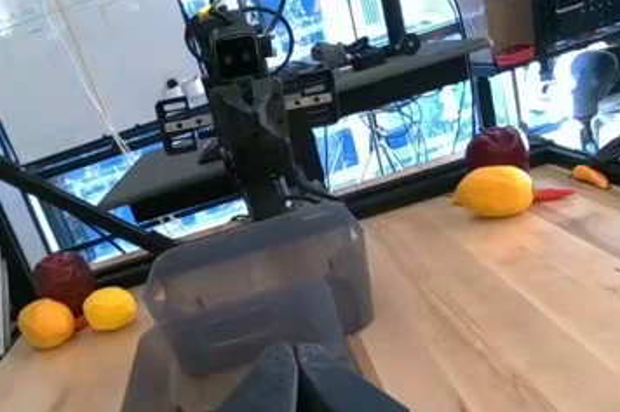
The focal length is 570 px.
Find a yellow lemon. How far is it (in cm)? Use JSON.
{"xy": [110, 305], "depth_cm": 63.6}
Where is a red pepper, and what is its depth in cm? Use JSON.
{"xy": [552, 193], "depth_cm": 61.9}
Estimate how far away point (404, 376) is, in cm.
40.6
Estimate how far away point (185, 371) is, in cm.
45.5
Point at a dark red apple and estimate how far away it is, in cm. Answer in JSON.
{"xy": [498, 146], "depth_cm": 64.8}
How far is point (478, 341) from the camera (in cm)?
41.9
